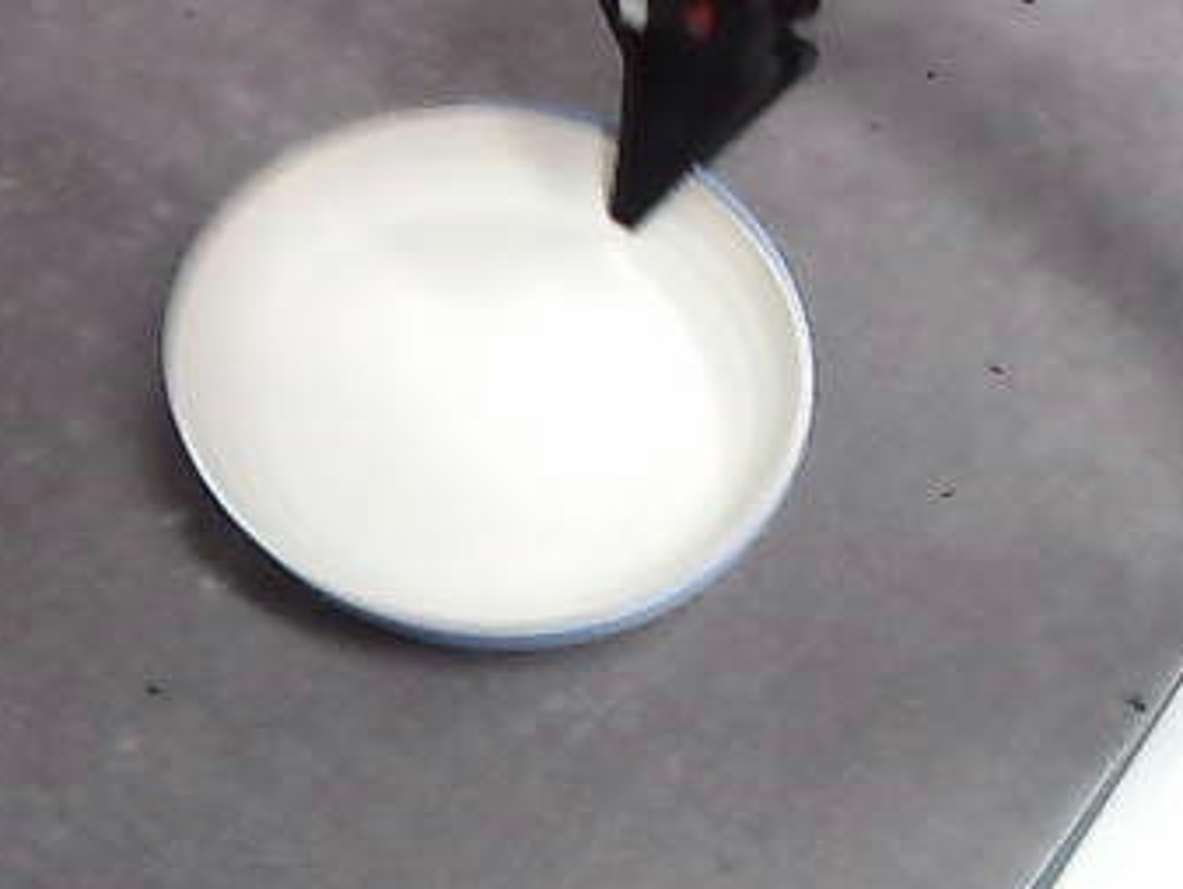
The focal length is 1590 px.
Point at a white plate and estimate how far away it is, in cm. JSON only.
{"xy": [498, 411], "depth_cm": 57.2}
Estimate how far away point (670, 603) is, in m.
0.54
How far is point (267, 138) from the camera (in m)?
0.65
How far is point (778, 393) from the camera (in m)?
0.58
